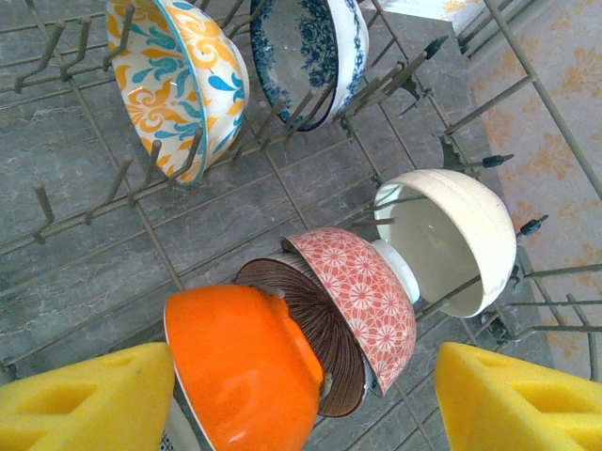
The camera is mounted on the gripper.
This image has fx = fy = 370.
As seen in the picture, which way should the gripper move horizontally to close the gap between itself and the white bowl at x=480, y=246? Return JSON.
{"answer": "right"}
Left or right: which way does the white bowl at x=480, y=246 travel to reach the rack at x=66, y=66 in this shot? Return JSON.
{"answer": "left"}
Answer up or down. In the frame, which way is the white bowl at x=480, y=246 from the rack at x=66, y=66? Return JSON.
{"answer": "down"}
